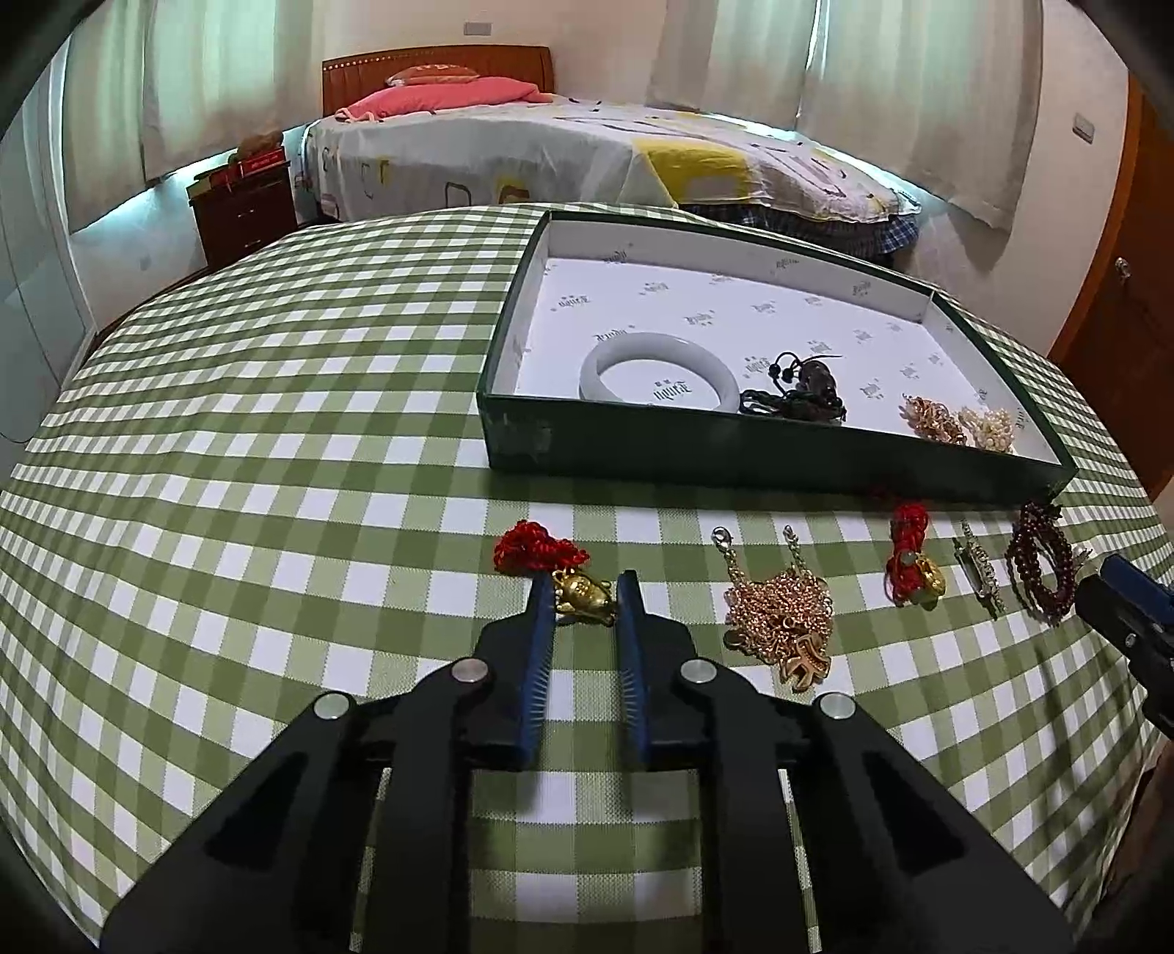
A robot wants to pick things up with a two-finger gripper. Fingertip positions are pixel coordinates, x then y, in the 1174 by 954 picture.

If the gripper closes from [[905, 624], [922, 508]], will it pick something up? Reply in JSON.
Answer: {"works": false, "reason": "blocked"}

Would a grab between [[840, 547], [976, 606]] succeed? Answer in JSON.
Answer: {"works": true}

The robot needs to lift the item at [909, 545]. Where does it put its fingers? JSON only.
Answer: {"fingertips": [[863, 580], [949, 561]]}

